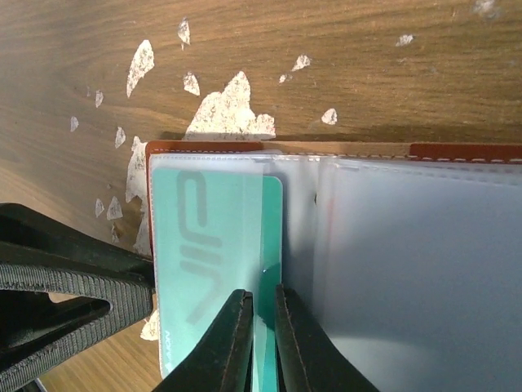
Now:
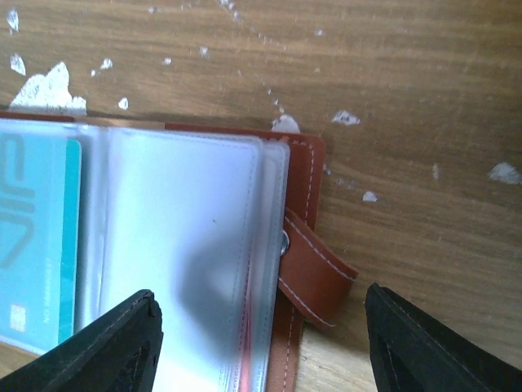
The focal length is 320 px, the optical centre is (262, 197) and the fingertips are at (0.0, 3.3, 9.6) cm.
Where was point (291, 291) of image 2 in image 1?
out of view
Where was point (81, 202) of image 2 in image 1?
[283, 256]
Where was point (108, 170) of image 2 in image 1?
[317, 213]
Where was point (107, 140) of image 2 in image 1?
[311, 173]
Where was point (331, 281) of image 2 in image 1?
out of view
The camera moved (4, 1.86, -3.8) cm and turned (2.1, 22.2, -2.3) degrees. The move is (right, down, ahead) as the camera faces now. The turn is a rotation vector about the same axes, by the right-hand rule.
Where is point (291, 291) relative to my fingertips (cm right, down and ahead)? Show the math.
In image 1: out of view, so can't triangulate
Depth by eye ~ 10.2 cm
Right of the camera = (x - centre x) * depth / focal length = (291 - 262) * 10.2 / 320 = 0.9 cm
Down from the camera = (y - centre y) * depth / focal length = (291 - 197) * 10.2 / 320 = 3.0 cm
Offset = (right, down, depth) - fingertips = (0.9, 3.0, 10.2) - (0.0, 3.3, 9.6) = (0.9, -0.3, 0.6) cm
Between the fingers? maybe
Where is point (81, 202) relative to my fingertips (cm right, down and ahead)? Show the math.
In image 1: (283, 256)
Lens distortion: small
With the camera's turn undone = (283, 256) rotated by (-2.1, -22.2, 2.3) degrees = (152, 270)
Parallax in x = 152 - 81 = 71 px
Pixels from centre = 152 - 262 = -110 px
Depth = (focal length * move right - pixels from centre * move ahead) / parallax = (320 * 4 - (-110) * (-3.8)) / 71 = (1280 - 418) / 71 = 862 / 71 = 12.1 cm
Right of the camera = (x - centre x) * depth / focal length = (81 - 262) * 12.1 / 320 = -6.8 cm
Down from the camera = (y - centre y) * depth / focal length = (202 - 197) * 12.1 / 320 = 0.2 cm
Offset = (right, down, depth) - fingertips = (-6.8, 0.2, 12.1) - (0.0, 3.3, 9.6) = (-6.8, -3.1, 2.5) cm
Between the fingers? no
